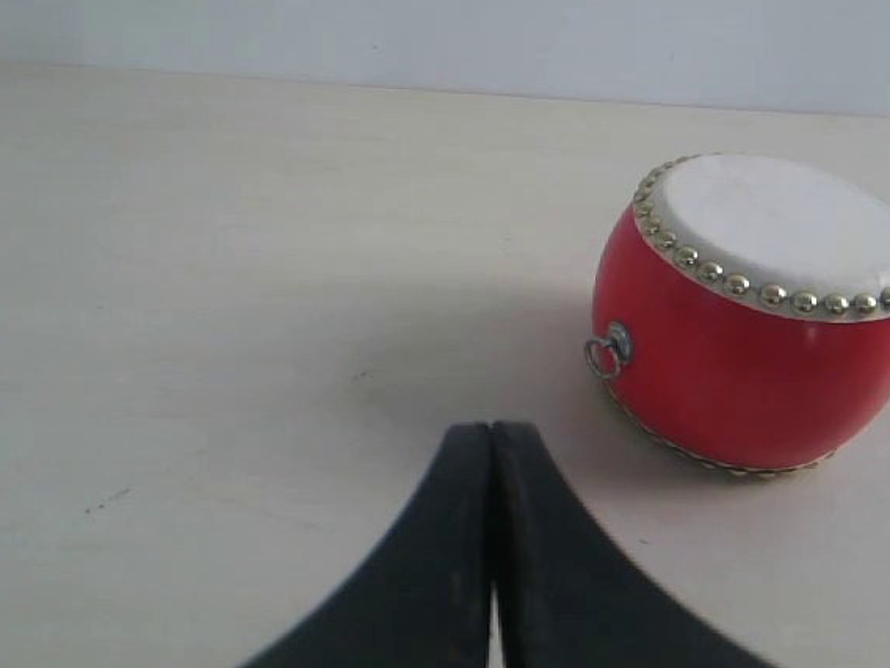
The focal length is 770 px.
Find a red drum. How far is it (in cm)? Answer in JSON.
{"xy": [759, 292], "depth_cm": 28.7}
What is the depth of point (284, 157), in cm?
54.3
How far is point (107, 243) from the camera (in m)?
0.442
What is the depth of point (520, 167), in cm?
56.7
